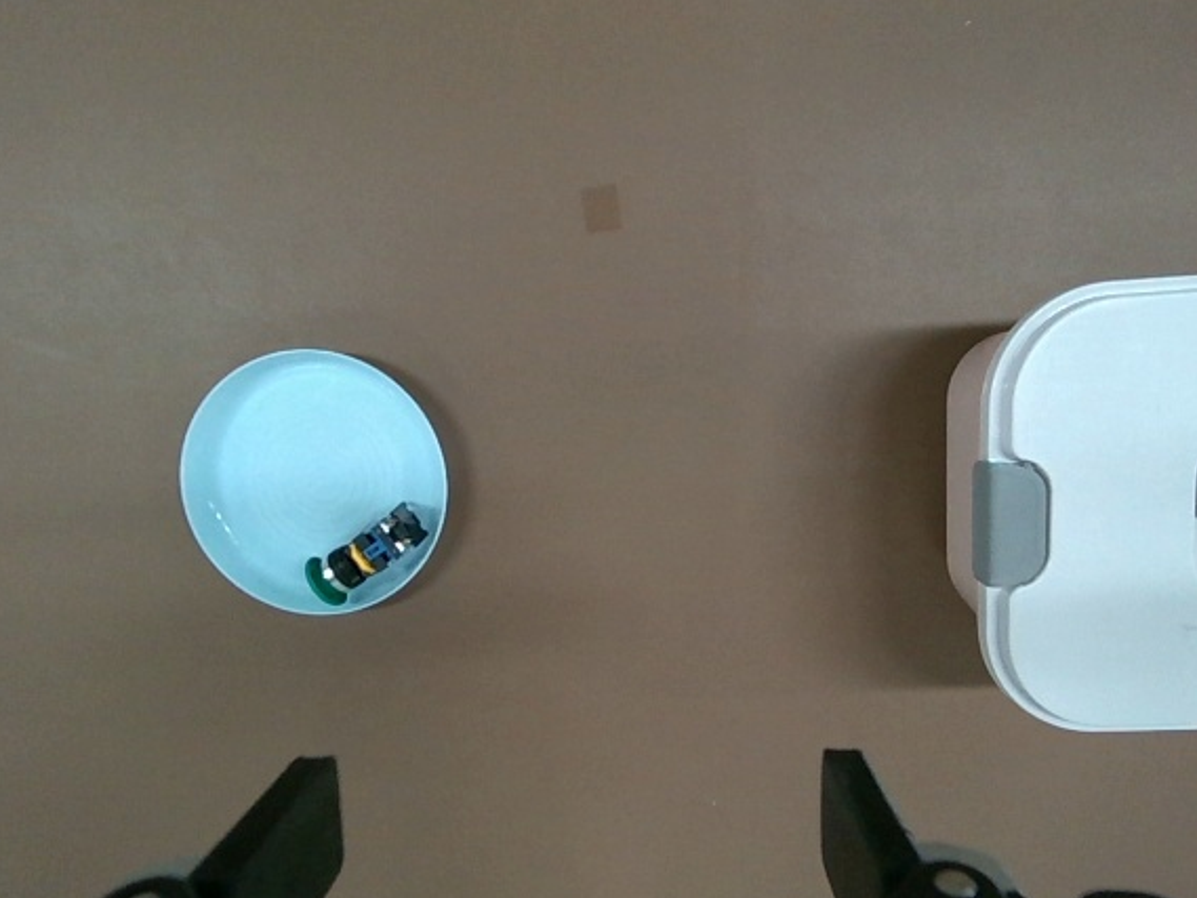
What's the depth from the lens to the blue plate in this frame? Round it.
57 cm
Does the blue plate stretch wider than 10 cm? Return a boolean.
True
